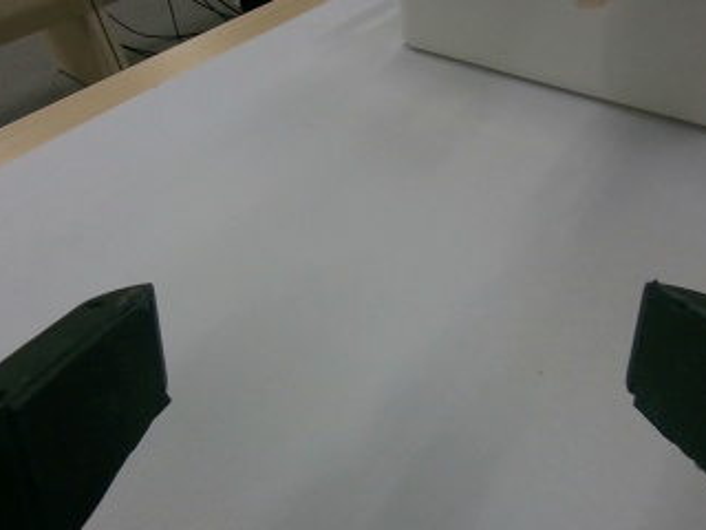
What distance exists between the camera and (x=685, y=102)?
0.981 ft

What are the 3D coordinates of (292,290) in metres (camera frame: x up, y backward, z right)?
(-0.013, -0.242, -0.031)

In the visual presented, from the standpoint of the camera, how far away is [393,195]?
28.6 cm

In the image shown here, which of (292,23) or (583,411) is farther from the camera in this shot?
(292,23)

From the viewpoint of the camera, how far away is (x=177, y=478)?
0.183 meters

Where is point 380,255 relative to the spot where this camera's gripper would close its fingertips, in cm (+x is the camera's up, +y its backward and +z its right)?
(1.3, -14.2, 0.4)

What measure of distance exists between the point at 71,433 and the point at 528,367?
0.183 metres

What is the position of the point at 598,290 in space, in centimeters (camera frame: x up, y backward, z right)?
(-1.2, -23.1, 12.0)

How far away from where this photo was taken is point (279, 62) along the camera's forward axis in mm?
409

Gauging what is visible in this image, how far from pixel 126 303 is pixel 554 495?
163 millimetres

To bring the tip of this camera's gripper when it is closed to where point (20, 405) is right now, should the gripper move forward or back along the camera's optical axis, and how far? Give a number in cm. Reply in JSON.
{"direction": "back", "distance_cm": 5.6}

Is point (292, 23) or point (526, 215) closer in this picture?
point (526, 215)

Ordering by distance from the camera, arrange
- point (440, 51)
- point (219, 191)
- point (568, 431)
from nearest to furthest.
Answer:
point (568, 431)
point (219, 191)
point (440, 51)

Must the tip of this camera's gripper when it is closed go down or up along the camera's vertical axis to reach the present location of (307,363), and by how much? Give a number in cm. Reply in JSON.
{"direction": "down", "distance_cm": 3.6}

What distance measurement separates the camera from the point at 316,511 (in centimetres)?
17.3

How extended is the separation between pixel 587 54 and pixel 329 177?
0.626ft

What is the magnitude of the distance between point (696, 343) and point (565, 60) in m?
0.306

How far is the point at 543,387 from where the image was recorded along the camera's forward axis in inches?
7.86

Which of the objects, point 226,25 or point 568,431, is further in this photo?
point 226,25

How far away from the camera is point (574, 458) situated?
18.0 centimetres

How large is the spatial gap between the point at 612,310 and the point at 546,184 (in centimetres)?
9.3

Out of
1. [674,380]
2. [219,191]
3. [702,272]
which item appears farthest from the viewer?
[219,191]

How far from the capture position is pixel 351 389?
204 millimetres

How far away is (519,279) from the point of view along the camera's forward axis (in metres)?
0.238

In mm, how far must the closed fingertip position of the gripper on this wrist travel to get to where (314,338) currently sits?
115

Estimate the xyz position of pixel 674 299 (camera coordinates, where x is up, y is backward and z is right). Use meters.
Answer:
(-0.006, -0.081, 0.055)

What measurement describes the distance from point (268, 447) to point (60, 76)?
2.056 metres
